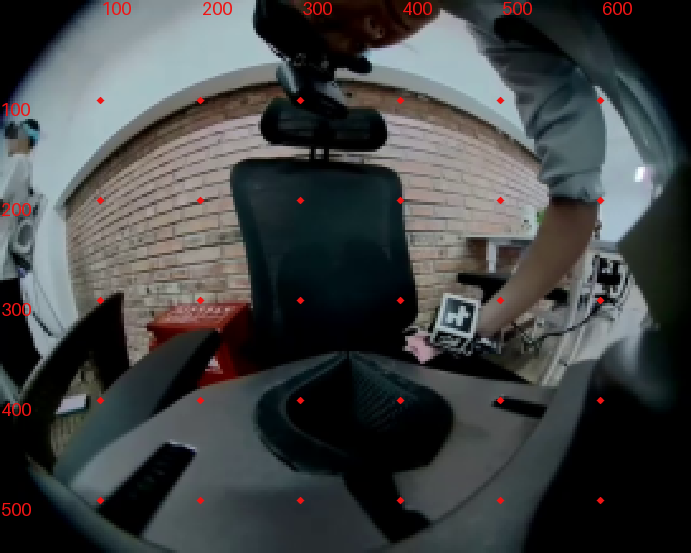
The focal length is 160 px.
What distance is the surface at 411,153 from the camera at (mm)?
approx. 626 mm

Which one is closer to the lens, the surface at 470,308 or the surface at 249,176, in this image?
the surface at 470,308

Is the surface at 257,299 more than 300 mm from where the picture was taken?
yep

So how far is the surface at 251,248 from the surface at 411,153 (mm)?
approx. 785 mm

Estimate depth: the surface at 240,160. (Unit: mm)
approx. 552 mm

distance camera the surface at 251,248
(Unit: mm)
approx. 397 mm

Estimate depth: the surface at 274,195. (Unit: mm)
approx. 411 mm

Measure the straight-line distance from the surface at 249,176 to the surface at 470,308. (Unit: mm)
approx. 600 mm

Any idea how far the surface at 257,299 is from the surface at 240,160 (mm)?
approx. 618 mm

